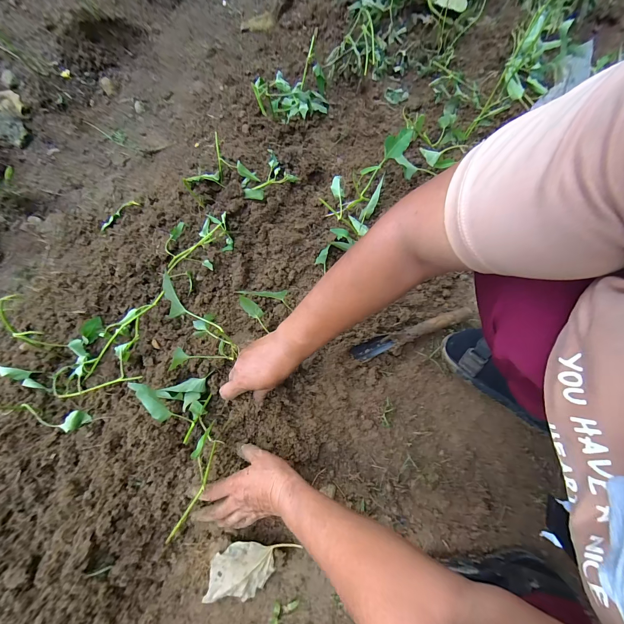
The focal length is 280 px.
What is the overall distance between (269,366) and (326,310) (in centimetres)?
11.6

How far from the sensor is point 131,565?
0.419 m

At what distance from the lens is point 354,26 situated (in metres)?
0.713

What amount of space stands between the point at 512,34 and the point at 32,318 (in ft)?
4.302

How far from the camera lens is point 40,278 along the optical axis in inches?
24.94

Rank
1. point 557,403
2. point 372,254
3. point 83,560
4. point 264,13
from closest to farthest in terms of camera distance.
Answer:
point 557,403
point 372,254
point 83,560
point 264,13

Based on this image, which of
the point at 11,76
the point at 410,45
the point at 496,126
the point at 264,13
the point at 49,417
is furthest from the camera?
the point at 264,13

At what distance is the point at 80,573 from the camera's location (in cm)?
37.5

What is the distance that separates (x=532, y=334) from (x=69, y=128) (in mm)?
1184

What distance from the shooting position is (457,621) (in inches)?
7.78

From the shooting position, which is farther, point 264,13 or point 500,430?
point 264,13

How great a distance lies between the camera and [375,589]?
22.7 cm

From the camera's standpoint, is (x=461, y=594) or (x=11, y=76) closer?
(x=461, y=594)

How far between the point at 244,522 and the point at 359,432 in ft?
0.721

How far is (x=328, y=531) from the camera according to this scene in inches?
11.22

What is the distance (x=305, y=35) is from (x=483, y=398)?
3.452 feet

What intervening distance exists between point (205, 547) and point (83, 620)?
0.627 ft

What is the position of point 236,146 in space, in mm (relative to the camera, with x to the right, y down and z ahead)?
(-175, -384, 661)

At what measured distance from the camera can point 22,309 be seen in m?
0.613

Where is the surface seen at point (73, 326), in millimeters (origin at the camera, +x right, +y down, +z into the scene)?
(-454, 28, 541)

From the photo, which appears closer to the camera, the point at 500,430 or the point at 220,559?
the point at 220,559

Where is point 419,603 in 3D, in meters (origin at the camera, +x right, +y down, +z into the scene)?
(0.081, 0.219, 0.213)

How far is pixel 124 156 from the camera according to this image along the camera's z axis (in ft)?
2.528
